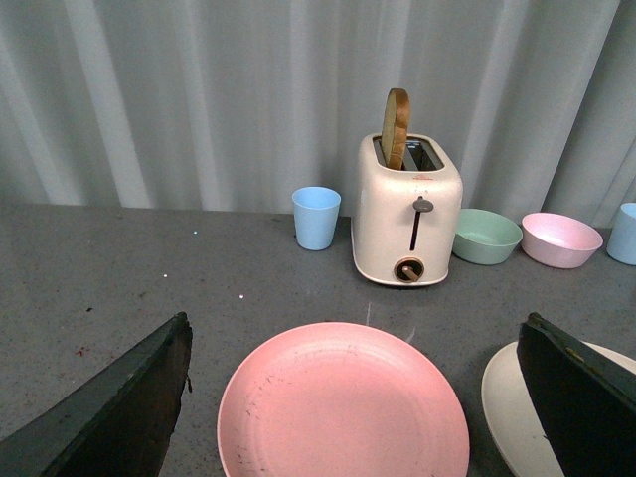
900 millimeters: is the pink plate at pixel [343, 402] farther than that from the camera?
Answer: No
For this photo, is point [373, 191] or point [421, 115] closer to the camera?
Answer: point [373, 191]
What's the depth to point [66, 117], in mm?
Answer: 690
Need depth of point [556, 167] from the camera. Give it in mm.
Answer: 694
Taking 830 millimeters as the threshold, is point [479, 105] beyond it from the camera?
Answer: No
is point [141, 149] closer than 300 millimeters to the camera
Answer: No
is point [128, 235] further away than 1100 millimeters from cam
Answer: No
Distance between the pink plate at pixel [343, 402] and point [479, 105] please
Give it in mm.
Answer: 496
